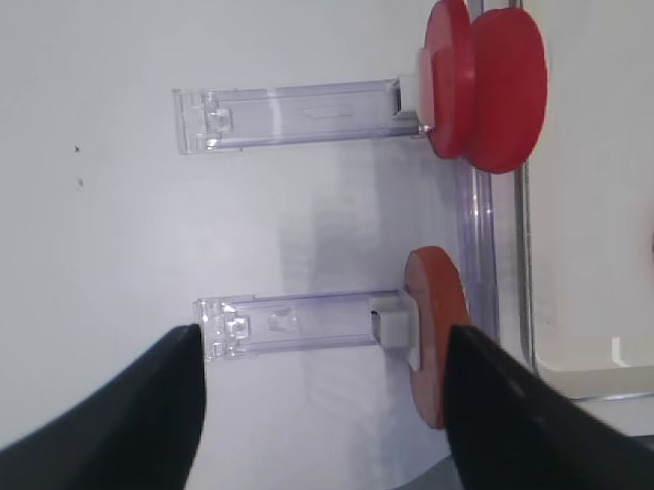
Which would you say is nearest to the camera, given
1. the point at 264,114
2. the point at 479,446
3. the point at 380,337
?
the point at 479,446

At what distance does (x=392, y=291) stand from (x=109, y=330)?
17.7 cm

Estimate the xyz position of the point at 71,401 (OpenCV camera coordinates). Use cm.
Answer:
(-15.7, 9.6, 33.8)

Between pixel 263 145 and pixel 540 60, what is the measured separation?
0.161 metres

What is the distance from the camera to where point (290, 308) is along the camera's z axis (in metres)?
0.338

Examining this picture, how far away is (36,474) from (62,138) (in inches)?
11.82

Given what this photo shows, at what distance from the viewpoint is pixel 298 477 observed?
1.142ft

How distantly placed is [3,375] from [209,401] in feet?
0.415

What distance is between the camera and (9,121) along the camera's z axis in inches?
12.62

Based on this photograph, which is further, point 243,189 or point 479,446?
point 243,189

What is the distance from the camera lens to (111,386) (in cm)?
9.0

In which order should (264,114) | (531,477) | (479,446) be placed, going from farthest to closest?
(264,114) > (479,446) > (531,477)

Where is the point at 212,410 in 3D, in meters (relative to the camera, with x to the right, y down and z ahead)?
(-0.071, 0.103, 0.342)

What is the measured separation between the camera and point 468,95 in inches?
10.28

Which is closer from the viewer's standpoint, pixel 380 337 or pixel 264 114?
pixel 380 337

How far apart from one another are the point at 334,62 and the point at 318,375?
195mm

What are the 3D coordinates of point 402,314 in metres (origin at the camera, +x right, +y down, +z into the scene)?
(0.042, 0.038, 0.299)

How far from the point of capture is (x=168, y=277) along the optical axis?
33.3 cm

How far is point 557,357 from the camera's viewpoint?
351 mm

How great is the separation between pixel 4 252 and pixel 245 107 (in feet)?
0.560

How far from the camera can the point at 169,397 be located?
0.316 feet

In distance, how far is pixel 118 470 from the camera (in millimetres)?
74

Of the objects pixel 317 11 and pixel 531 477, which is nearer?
pixel 531 477
